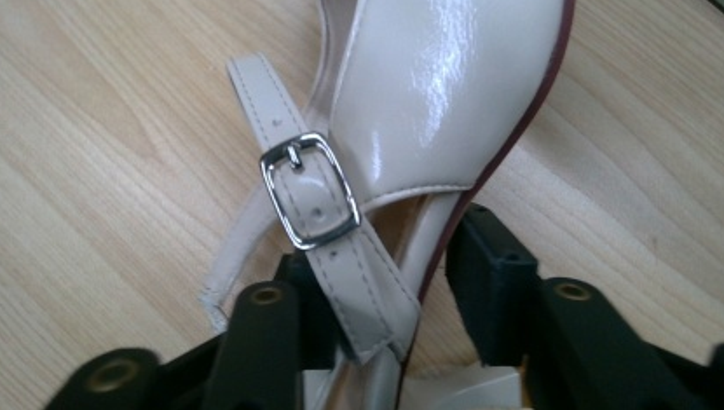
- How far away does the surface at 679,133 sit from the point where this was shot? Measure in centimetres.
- About 14.0 centimetres.
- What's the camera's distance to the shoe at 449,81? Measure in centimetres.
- About 8.0 centimetres.
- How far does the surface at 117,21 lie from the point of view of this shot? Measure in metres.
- About 0.144 metres.
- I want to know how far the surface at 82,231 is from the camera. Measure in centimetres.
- About 13.8 centimetres.
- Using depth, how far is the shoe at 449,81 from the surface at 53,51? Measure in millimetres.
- About 152 millimetres.
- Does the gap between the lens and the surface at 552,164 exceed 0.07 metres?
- Yes.
